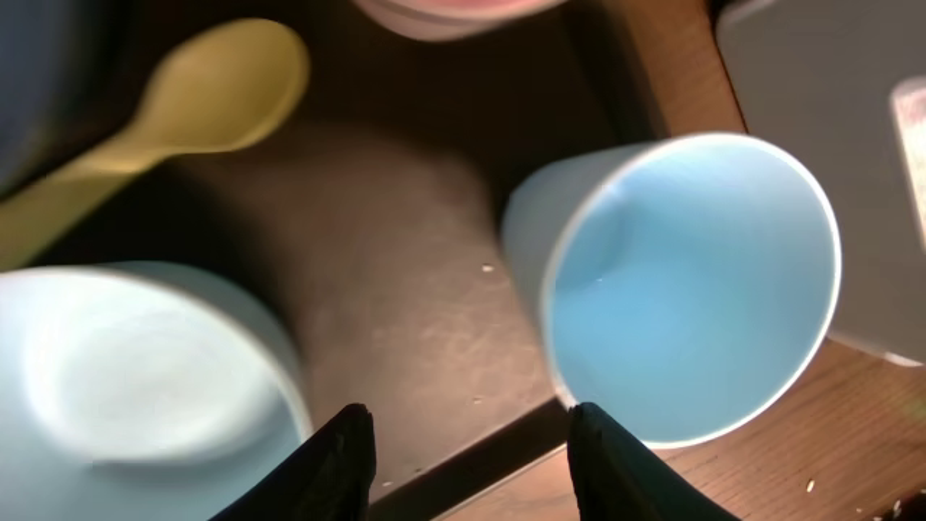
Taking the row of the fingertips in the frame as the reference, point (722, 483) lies below it.
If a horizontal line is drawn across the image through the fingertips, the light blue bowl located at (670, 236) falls above it.
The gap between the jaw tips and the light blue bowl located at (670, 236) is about 4 in.
